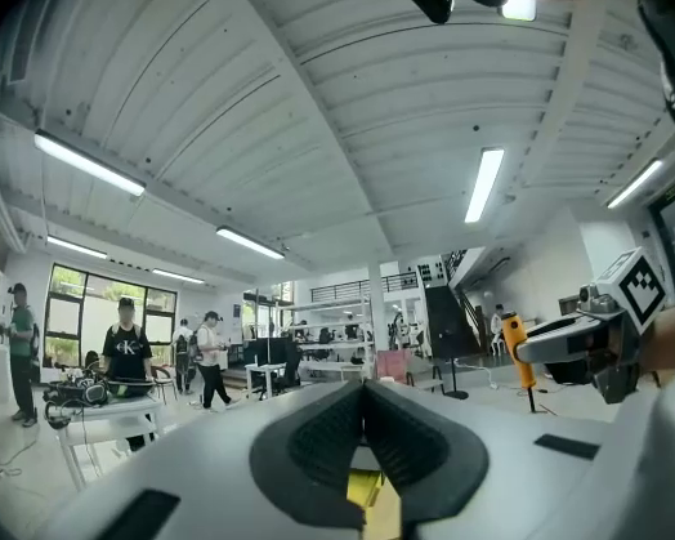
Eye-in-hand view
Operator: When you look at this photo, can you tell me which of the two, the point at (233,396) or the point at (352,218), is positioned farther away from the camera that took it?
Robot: The point at (233,396) is the farther one.
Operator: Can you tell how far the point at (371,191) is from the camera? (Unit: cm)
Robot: The depth is 237 cm.
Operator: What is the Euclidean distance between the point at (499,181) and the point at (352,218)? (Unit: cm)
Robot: Best guess: 211 cm.
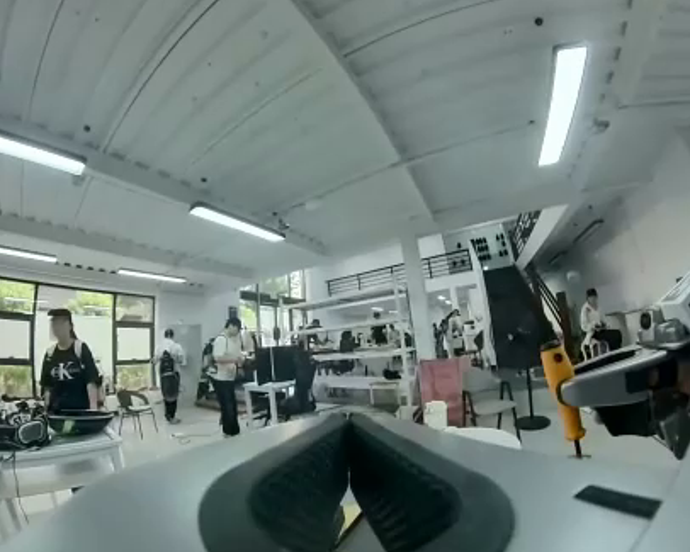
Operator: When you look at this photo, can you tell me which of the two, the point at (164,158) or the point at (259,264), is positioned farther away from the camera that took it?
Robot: The point at (259,264) is the farther one.
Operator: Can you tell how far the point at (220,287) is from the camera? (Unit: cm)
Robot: The depth is 561 cm.
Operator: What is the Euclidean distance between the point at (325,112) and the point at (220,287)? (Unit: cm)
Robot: Best guess: 492 cm.
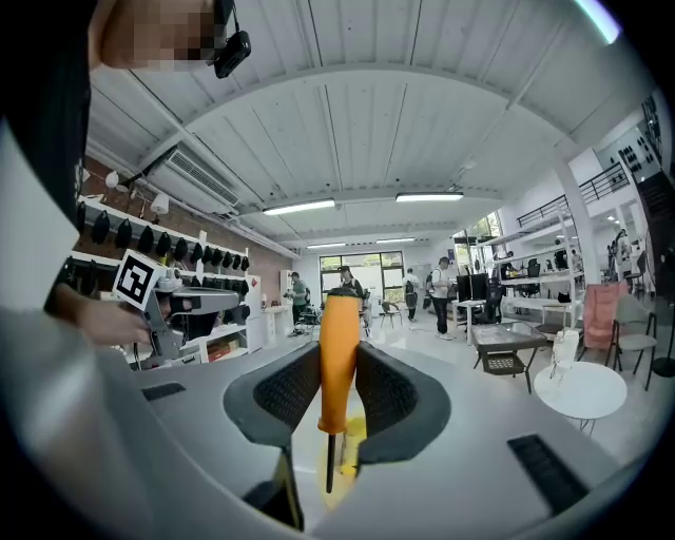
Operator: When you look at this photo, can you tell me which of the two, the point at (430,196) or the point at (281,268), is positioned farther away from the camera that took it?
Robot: The point at (281,268) is the farther one.
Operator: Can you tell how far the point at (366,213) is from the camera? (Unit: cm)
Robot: The depth is 377 cm.
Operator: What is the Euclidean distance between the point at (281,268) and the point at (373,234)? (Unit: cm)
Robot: Best guess: 354 cm.
